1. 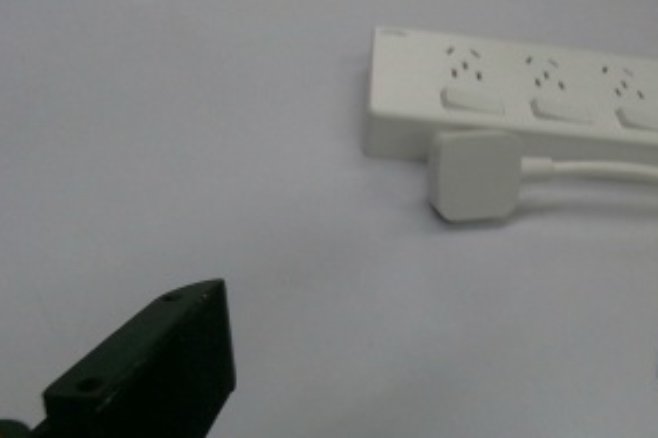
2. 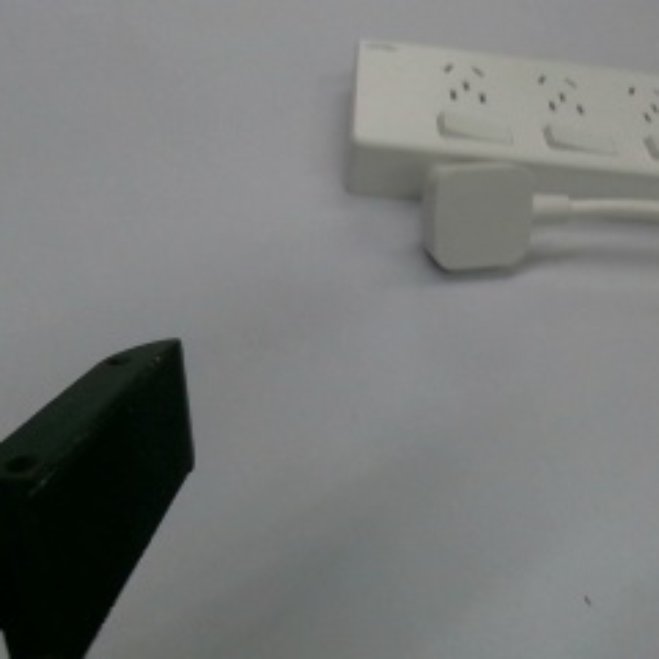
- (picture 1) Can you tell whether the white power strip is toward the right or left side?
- right
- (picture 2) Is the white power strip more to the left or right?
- right
